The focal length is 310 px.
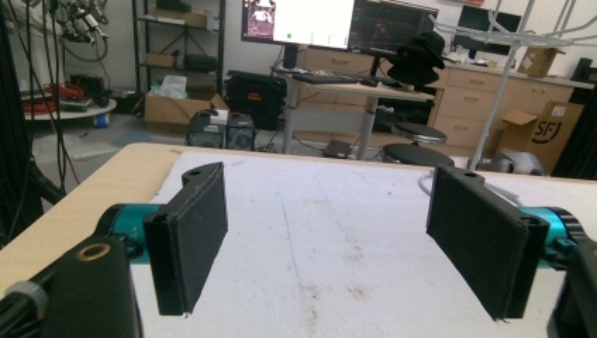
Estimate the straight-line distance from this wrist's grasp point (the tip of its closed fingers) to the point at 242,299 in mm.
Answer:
135

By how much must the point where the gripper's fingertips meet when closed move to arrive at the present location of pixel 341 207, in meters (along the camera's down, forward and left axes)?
(0.037, 0.236, -0.039)

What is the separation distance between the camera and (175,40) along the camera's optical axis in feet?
9.989

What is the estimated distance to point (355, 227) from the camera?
0.313 metres

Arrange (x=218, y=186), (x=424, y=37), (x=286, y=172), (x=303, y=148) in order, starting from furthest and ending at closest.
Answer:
(x=303, y=148) > (x=424, y=37) > (x=286, y=172) > (x=218, y=186)

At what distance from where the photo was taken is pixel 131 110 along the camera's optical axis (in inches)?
112.71

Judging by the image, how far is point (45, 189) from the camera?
982mm

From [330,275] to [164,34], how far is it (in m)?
3.405

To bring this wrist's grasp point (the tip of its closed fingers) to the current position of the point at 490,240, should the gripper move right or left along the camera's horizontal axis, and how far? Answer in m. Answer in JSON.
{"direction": "right", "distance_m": 0.040}

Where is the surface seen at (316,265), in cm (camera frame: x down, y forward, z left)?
(7.9, 25.2, -1.4)

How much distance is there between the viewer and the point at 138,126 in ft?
8.572

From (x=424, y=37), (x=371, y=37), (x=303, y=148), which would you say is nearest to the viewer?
(x=424, y=37)

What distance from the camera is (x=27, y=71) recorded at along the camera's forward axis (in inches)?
87.70

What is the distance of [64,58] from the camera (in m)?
2.675

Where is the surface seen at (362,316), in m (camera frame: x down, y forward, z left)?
(0.101, 0.209, -0.044)

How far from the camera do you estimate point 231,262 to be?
241mm

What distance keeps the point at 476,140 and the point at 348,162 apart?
3.142 m

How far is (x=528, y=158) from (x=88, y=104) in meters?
3.505

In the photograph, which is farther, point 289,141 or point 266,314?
point 289,141

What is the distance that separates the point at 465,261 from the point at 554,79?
12.583 ft

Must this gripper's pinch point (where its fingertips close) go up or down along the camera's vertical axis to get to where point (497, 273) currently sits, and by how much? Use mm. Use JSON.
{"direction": "down", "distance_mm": 19}

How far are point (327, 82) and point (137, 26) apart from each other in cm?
208.0

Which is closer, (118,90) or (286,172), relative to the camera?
(286,172)

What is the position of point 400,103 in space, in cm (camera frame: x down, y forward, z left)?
(-63.3, 294.3, -98.0)

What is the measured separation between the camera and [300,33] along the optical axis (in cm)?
171.3

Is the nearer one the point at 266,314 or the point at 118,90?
the point at 266,314

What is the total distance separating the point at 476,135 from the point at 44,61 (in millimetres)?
3828
